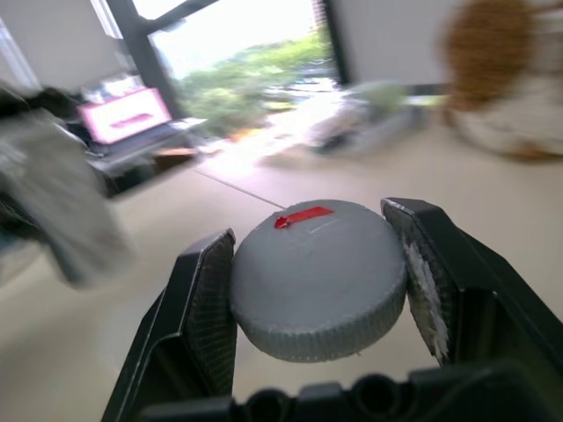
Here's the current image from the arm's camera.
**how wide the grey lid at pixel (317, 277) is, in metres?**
The grey lid at pixel (317, 277) is approximately 0.041m in width.

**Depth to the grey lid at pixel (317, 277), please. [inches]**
The distance between the lens and the grey lid at pixel (317, 277) is 3.2in.

